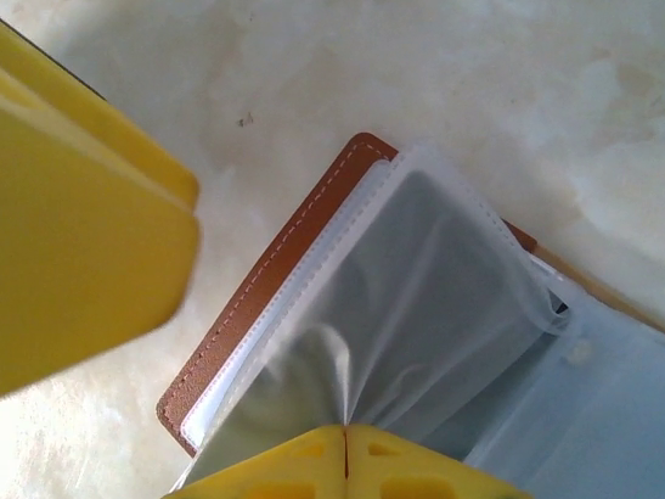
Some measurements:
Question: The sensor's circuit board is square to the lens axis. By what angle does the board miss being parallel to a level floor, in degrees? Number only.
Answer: 23

